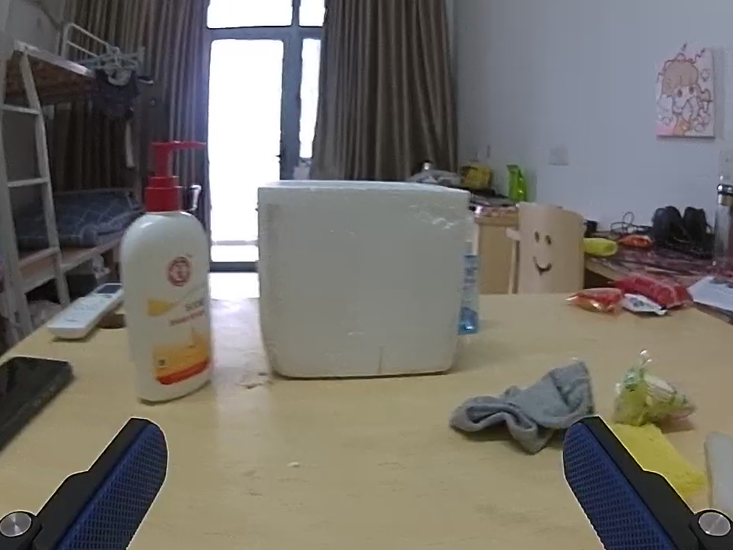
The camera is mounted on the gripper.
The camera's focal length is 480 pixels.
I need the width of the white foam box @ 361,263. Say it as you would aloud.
Seventeen centimetres
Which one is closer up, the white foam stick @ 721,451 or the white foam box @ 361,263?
The white foam stick
